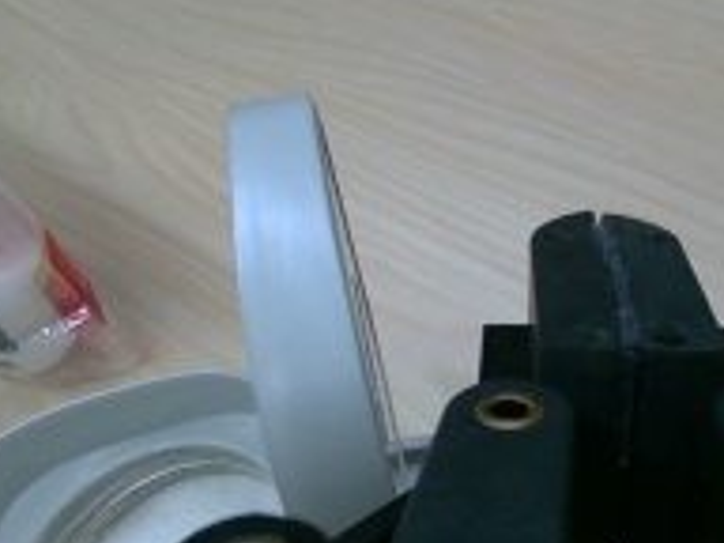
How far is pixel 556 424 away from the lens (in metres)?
0.071

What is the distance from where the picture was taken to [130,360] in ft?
1.096

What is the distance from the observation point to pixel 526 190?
1.112 ft

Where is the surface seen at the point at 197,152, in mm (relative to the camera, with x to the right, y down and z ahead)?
(-73, -56, 402)

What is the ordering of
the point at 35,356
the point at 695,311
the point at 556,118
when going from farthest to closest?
1. the point at 556,118
2. the point at 35,356
3. the point at 695,311

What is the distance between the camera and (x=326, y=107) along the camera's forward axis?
40.3 cm

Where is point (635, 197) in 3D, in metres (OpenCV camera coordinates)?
(0.112, -0.030, 0.322)

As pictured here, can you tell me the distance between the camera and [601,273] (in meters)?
0.095

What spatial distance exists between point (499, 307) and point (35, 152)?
250 millimetres

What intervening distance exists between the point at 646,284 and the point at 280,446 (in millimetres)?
43

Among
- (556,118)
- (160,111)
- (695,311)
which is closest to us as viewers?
(695,311)

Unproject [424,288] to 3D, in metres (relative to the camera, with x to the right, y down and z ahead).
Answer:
(0.025, 0.006, 0.320)

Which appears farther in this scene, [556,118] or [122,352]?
[556,118]

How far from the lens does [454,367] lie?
0.294 m

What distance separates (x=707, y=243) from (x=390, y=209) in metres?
0.131

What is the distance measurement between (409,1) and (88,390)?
25.5 centimetres

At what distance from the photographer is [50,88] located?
0.463m

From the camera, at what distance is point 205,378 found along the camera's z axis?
18.5cm

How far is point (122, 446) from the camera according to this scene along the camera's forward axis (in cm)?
19.8

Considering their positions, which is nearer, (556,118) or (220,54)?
(556,118)

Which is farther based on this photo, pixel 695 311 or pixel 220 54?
pixel 220 54

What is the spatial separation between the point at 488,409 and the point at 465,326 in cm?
23.1
